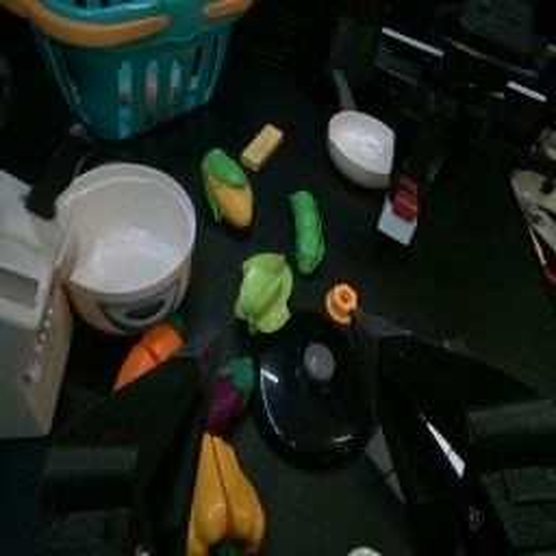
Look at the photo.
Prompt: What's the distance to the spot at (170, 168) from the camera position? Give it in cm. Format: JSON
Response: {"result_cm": 40.8}

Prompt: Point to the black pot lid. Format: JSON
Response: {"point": [316, 402]}

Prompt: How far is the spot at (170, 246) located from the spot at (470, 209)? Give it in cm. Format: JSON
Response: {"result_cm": 42.9}

